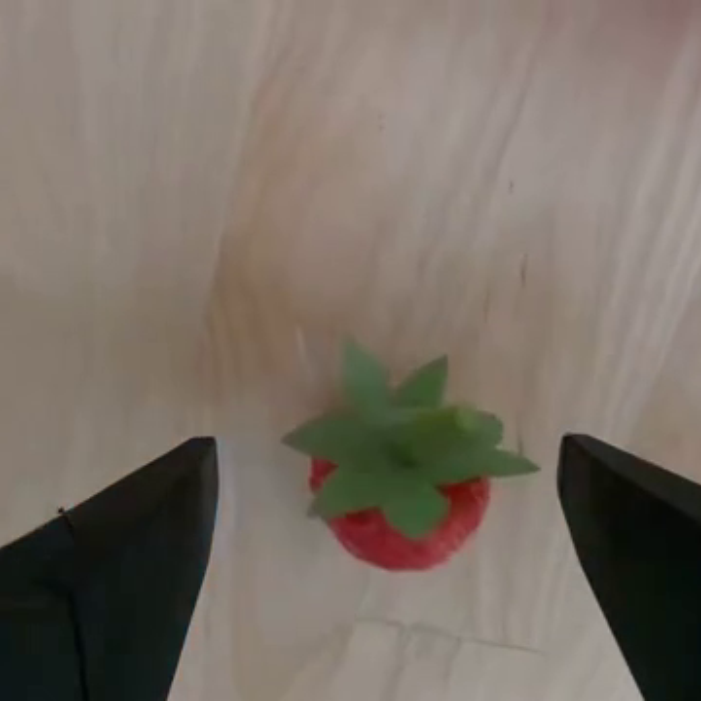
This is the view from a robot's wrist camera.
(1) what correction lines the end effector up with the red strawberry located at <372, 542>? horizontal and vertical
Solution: 0.1 in left and 0.7 in down should do it.
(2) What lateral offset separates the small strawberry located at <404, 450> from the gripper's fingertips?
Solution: For the small strawberry located at <404, 450>: 0.2 in right.
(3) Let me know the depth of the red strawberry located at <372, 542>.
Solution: Estimated at 4.6 in.
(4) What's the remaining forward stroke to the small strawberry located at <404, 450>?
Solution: 0.5 in more.
